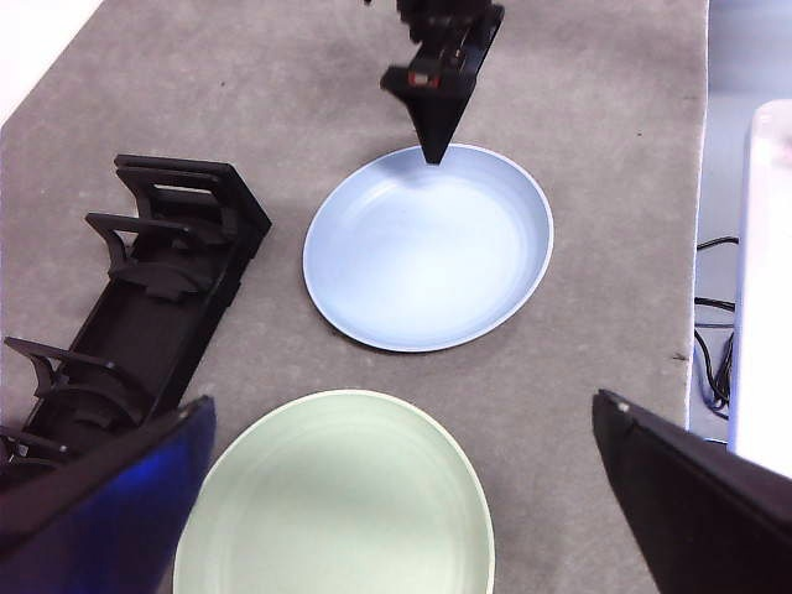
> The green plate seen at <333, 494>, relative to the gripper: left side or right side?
Left
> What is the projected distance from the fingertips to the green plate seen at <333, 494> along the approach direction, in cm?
19.1cm
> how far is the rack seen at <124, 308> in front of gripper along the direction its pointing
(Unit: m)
0.345m
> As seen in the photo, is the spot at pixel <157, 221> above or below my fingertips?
Above
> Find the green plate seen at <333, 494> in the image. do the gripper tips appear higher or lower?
Higher
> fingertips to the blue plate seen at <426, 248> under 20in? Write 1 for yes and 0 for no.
1
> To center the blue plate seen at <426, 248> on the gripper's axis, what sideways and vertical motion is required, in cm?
Right: 1.7cm and down: 5.3cm
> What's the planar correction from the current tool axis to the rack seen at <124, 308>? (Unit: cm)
Left: 24.6cm and down: 11.0cm
